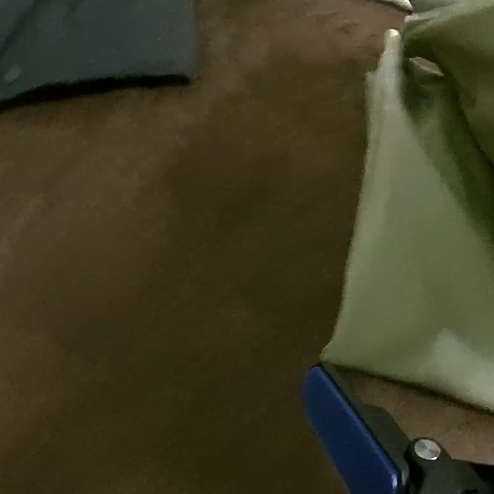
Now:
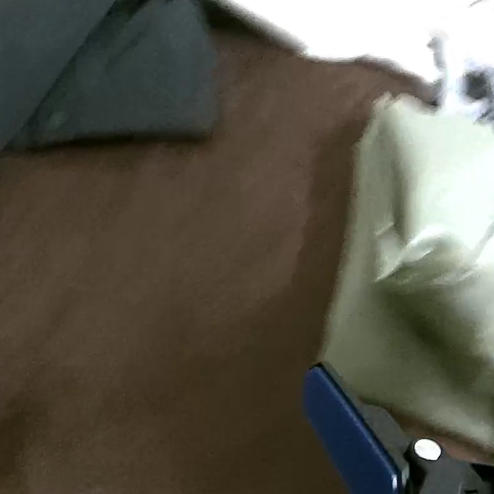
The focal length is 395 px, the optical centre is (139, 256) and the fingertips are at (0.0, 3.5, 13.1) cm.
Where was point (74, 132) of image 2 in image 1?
[33, 86]
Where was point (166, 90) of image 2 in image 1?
[137, 33]
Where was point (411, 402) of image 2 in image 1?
[438, 380]
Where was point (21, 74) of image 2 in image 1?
out of view
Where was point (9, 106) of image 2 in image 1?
out of view
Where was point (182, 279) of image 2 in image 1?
[159, 245]
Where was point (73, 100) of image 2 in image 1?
[32, 52]
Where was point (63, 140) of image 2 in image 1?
[21, 95]
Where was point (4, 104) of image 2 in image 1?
out of view
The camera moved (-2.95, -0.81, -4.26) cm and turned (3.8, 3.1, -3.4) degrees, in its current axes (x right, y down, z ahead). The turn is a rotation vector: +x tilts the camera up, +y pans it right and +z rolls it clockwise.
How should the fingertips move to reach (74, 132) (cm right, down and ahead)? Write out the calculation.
Match in image 1: (33, 86)
Lens distortion: too large to triangulate
Depth ≈ 28.7 cm
Right of the camera ≈ -5.0 cm
Down from the camera ≈ -9.4 cm
Offset = (right, down, depth) - fingertips = (-5.0, -9.4, 28.7) - (0.0, 3.5, 13.1) = (-5.0, -12.9, 15.6) cm
Between the fingers? no
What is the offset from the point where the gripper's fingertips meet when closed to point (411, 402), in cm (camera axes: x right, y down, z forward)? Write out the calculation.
Match in image 1: (438, 380)
Lens distortion: too large to triangulate
Depth ≈ 20.0 cm
Right of the camera ≈ 17.8 cm
Down from the camera ≈ 9.6 cm
Offset = (right, down, depth) - fingertips = (17.8, 9.6, 20.0) - (0.0, 3.5, 13.1) = (17.8, 6.1, 6.9) cm
Between the fingers? no
